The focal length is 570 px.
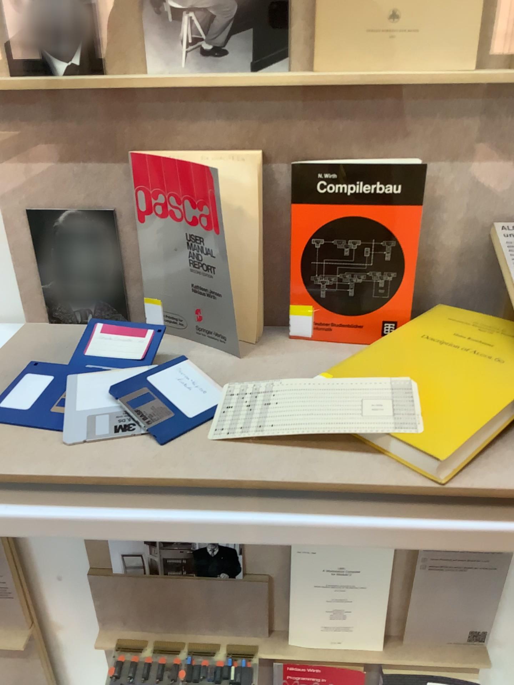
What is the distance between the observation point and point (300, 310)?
0.68m

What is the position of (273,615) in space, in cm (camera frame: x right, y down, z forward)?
(3, 51, 104)

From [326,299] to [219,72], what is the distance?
0.90 ft

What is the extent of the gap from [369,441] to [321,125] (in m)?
0.34

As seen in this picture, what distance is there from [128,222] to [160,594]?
690mm

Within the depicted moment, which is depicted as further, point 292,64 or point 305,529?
point 292,64

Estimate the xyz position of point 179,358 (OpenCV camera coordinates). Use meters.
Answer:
(-0.08, 0.03, 0.63)

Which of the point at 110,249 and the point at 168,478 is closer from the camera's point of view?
the point at 168,478

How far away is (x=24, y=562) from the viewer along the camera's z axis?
1041mm

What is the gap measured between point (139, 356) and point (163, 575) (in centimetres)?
57

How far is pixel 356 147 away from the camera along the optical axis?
62 centimetres

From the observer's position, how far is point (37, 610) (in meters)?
1.10

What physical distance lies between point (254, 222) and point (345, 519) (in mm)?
343

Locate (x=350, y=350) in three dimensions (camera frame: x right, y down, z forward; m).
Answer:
(0.11, 0.02, 0.66)

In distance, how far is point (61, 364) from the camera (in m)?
0.62

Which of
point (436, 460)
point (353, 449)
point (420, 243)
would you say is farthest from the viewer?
point (420, 243)

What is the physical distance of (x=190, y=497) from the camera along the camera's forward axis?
49 cm

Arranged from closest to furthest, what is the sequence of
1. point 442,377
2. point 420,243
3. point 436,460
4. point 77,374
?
point 436,460 < point 442,377 < point 77,374 < point 420,243

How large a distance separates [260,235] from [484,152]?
263 millimetres

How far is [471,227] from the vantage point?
655 millimetres

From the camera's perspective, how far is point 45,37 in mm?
602

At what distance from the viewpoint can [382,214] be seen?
61 centimetres

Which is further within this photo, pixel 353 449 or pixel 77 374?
pixel 77 374
